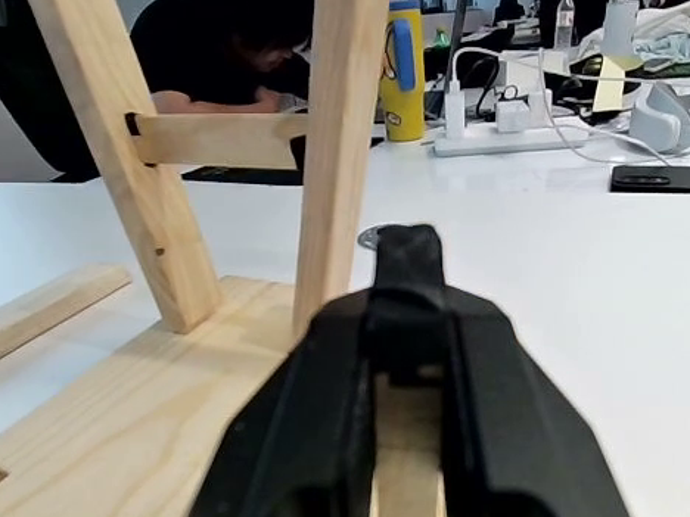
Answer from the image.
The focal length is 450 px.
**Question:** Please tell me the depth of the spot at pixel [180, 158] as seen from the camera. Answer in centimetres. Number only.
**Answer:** 25.7

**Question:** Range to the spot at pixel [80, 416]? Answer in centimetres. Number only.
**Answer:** 23.4

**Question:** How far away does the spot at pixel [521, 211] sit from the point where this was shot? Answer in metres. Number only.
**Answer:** 0.394

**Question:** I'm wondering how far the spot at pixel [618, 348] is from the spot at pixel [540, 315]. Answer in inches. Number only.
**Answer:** 1.8

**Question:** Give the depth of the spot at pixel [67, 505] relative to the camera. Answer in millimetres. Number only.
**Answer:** 187

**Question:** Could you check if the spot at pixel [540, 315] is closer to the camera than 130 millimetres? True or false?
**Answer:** False

